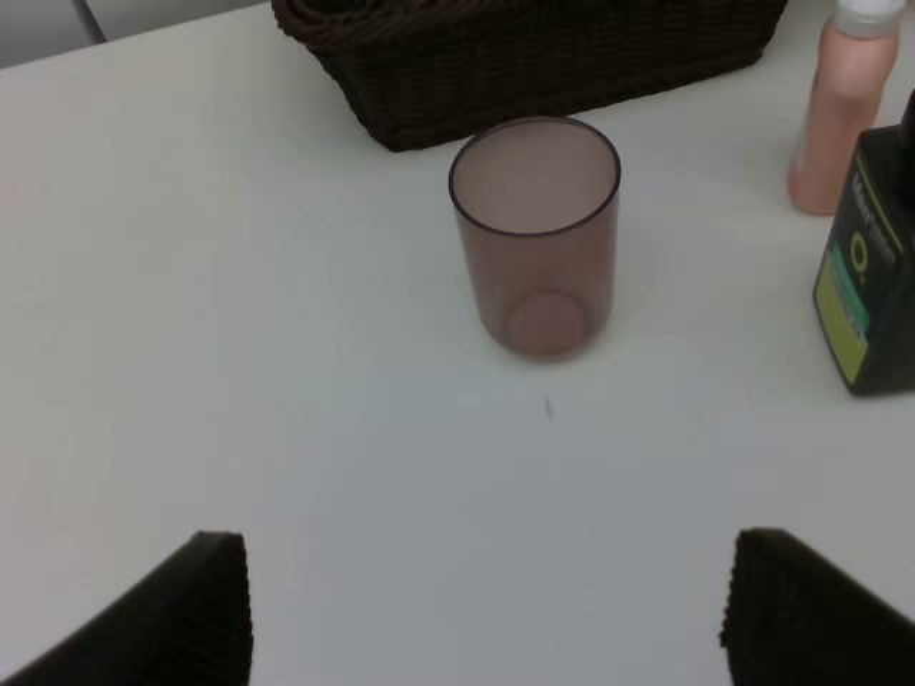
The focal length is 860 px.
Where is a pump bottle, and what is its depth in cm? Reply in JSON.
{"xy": [869, 273], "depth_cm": 32.4}
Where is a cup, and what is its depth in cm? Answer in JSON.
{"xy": [536, 236], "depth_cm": 31.9}
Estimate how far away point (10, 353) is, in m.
0.43
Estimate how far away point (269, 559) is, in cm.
35.6
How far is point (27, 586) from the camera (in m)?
0.36
